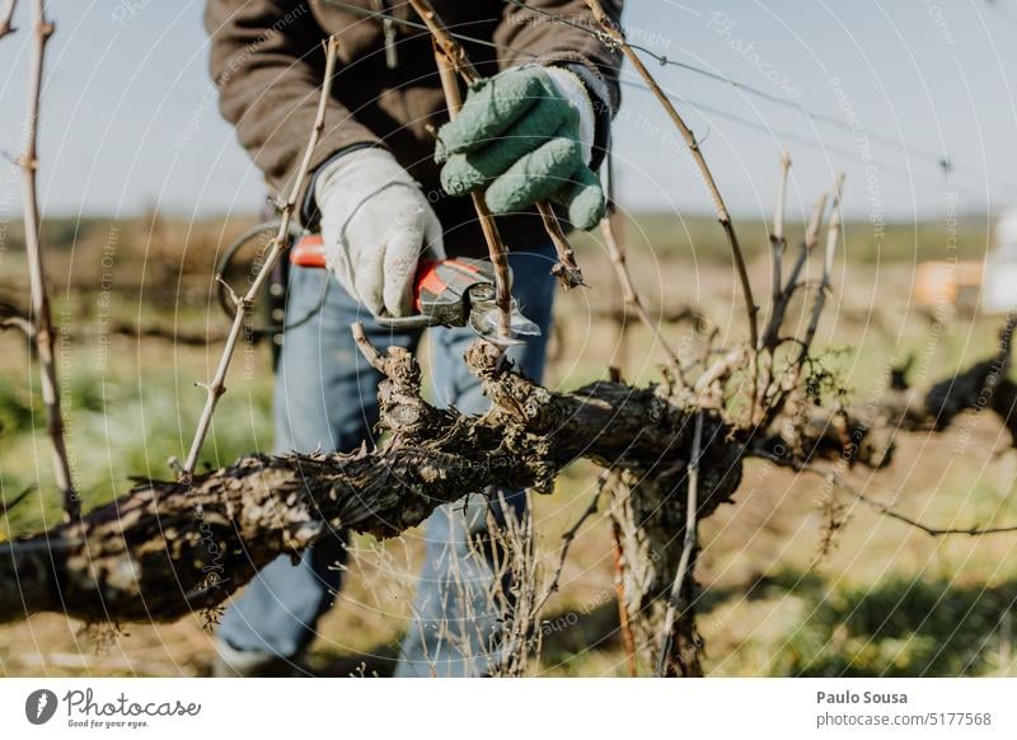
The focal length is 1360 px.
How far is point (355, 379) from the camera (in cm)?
164.3
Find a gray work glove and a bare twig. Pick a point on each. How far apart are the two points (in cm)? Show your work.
Gray work glove: pixel (375, 228), depth ~ 134.8 cm
Bare twig: pixel (263, 272), depth ~ 130.2 cm
Offset in the image plane ~ 11.3 cm
Depth offset = 134.8 - 130.2 = 4.6 cm
Total distance = sqrt(offset in the image plane**2 + depth offset**2) = sqrt(11.3**2 + 4.6**2) = 12.2 cm
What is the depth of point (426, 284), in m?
1.304
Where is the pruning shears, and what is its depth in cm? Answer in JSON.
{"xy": [443, 295], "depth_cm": 128.5}
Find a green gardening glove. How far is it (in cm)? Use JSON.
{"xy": [524, 144], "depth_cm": 120.6}
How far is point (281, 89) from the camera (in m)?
1.474
